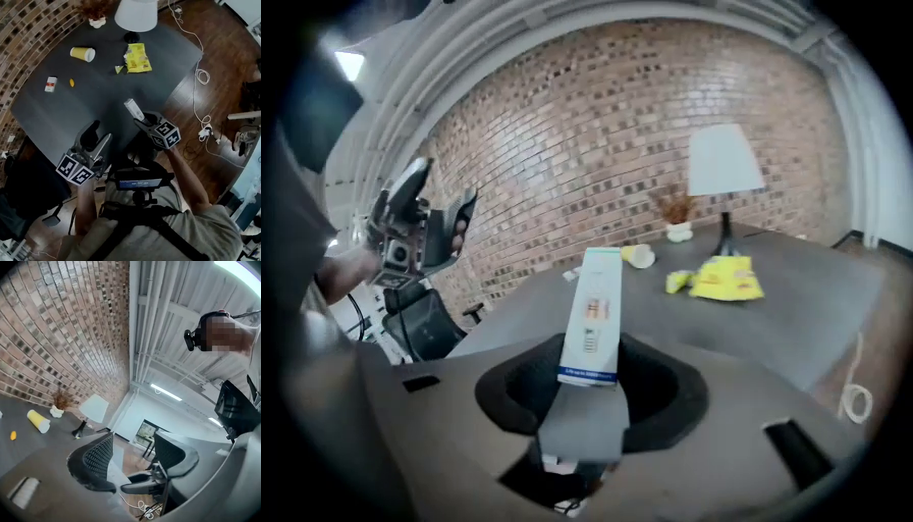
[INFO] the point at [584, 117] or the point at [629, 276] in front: the point at [629, 276]
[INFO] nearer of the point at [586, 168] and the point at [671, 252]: the point at [671, 252]
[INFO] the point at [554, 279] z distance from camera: 71.5 cm
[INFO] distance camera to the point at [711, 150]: 27.2 cm
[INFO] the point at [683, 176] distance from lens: 73.5 cm
